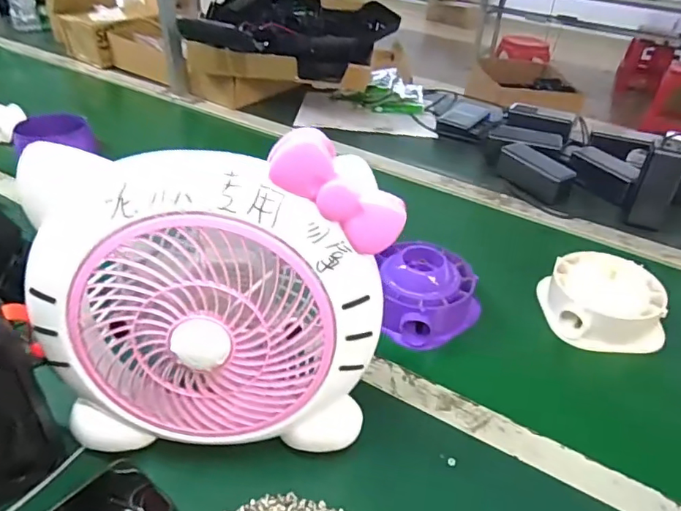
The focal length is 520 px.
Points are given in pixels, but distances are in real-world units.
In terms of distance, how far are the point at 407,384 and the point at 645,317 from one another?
287mm

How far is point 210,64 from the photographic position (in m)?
1.00

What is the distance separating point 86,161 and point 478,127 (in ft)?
2.61

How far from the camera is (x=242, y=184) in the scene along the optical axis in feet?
1.15

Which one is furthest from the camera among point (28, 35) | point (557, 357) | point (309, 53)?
point (28, 35)

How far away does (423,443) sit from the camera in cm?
47.3

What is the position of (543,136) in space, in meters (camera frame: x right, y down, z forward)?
(0.363, -0.212, 0.913)

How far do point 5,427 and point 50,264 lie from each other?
0.13m

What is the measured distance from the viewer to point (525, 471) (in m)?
0.44

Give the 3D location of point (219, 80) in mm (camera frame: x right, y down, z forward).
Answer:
(-235, -343, 1042)

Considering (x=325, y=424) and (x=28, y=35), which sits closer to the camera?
(x=325, y=424)

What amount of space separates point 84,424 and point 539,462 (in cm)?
38.9

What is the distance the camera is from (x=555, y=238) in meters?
1.05

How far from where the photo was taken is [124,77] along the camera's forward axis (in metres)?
1.22

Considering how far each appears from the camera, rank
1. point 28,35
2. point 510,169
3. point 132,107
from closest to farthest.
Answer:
point 510,169 → point 132,107 → point 28,35

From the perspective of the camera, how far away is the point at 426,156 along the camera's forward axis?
1056mm

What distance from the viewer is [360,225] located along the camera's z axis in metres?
0.36

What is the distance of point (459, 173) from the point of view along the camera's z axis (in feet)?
3.41

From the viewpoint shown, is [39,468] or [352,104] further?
[352,104]

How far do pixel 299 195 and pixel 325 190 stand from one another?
0.69 inches

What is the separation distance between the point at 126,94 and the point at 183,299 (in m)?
1.05

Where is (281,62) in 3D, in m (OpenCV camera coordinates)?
(-0.107, -0.356, 0.975)

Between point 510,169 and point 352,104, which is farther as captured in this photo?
point 352,104
